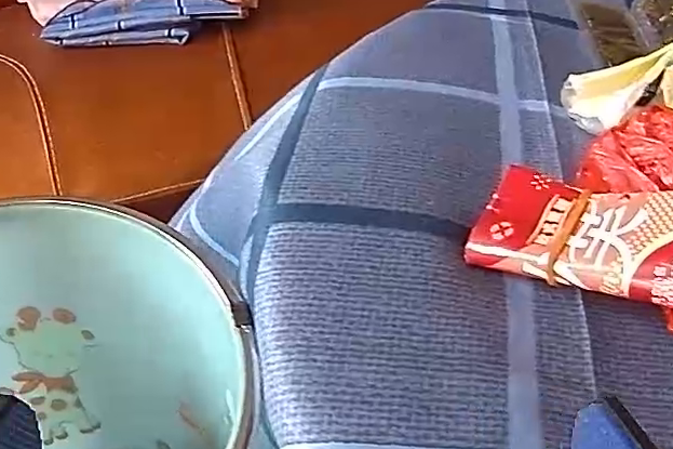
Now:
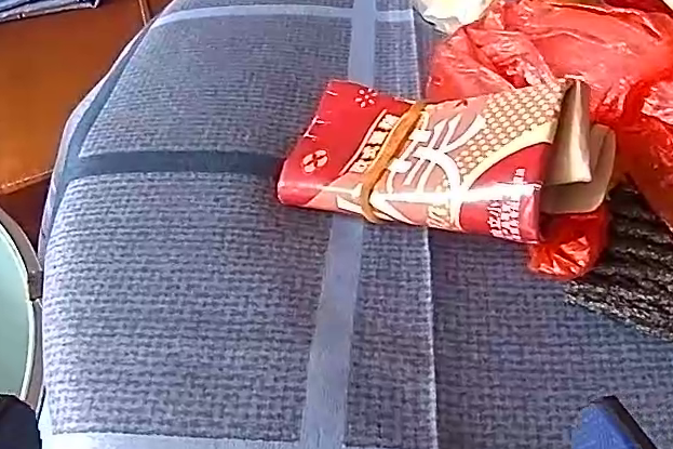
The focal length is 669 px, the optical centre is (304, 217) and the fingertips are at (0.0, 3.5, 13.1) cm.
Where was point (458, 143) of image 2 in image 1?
[626, 228]
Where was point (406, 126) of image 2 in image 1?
[577, 209]
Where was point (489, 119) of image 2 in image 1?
[651, 213]
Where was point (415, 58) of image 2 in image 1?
[555, 146]
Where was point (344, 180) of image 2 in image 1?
[530, 249]
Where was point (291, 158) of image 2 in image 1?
[478, 226]
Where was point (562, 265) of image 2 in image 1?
out of view
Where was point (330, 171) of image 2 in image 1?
[516, 240]
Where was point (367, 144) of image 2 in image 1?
[546, 221]
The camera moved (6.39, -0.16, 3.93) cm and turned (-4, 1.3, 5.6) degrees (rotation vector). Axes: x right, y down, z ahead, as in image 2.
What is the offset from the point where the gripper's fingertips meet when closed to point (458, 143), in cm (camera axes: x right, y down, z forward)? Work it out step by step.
In image 1: (626, 228)
Lens distortion: too large to triangulate
Depth by eye ≈ 17.2 cm
Right of the camera = (x − centre x) × depth / focal length = (458 − 304) × 17.2 / 669 = 4.0 cm
Down from the camera = (y − centre y) × depth / focal length = (143 − 217) × 17.2 / 669 = -1.9 cm
Offset = (right, down, depth) − fingertips = (4.0, -1.9, 17.2) − (0.0, 3.5, 13.1) = (4.0, -5.4, 4.1) cm
Between the fingers? no
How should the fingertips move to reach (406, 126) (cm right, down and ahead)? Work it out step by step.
In image 1: (577, 209)
Lens distortion: too large to triangulate
Depth by eye ≈ 19.3 cm
Right of the camera = (x − centre x) × depth / focal length = (406 − 304) × 19.3 / 669 = 2.9 cm
Down from the camera = (y − centre y) × depth / focal length = (126 − 217) × 19.3 / 669 = -2.6 cm
Offset = (right, down, depth) − fingertips = (2.9, -2.6, 19.3) − (0.0, 3.5, 13.1) = (2.9, -6.1, 6.2) cm
Between the fingers? no
